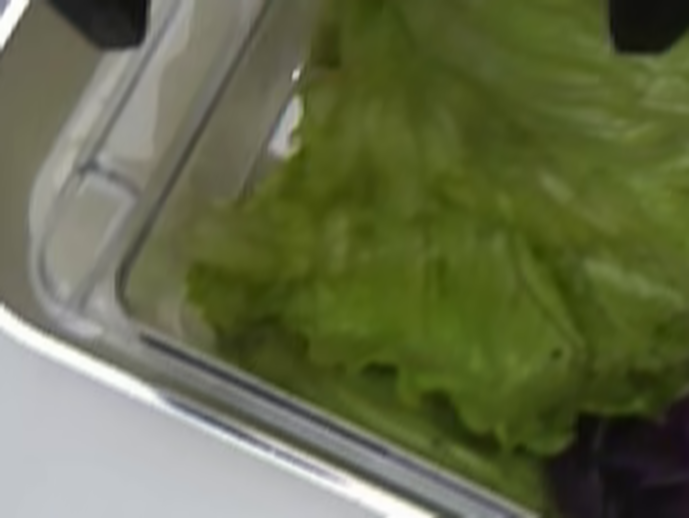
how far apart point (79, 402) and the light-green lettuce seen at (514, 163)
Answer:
roughly 8.6 centimetres
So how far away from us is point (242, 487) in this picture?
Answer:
roughly 19.4 centimetres
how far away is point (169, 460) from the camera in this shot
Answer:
roughly 19.4 centimetres
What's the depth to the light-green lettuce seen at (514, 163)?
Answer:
roughly 17.3 centimetres
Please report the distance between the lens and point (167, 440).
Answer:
roughly 19.5 centimetres
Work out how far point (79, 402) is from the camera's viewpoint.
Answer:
roughly 19.5 centimetres
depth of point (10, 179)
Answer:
roughly 19.3 centimetres
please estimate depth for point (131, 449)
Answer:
roughly 19.4 centimetres
